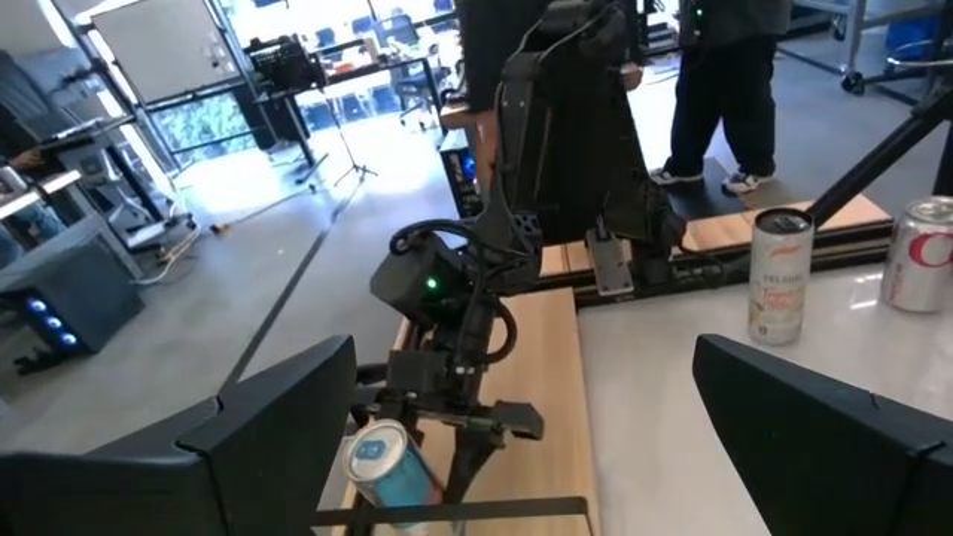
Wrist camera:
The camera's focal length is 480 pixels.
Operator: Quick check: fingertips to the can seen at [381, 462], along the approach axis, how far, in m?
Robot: 0.188 m
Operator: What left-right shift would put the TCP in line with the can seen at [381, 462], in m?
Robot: 0.084 m to the left
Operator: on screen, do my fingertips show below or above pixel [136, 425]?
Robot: above
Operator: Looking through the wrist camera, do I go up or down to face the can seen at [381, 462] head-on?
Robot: down
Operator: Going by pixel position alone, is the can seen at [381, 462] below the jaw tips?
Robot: yes
